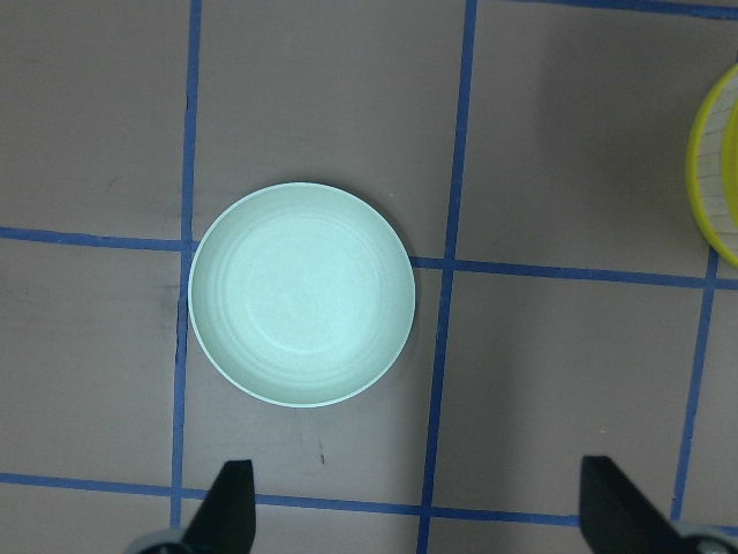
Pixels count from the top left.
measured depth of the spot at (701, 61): 18.6 inches
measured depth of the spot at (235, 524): 5.1 inches
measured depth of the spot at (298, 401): 19.0 inches
